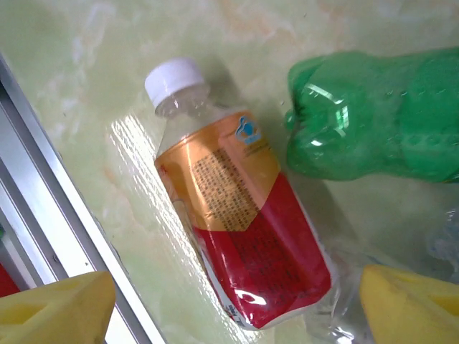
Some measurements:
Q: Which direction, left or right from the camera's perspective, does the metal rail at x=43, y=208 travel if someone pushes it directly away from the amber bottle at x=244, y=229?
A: left
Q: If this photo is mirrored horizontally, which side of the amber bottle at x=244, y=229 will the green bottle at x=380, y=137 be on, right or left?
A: left
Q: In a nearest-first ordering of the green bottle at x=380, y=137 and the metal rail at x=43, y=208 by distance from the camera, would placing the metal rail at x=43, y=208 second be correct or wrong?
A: correct
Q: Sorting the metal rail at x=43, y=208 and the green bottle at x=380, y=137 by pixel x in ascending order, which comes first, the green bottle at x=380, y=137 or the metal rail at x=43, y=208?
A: the metal rail
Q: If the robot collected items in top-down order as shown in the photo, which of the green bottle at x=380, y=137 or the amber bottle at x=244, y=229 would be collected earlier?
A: the green bottle
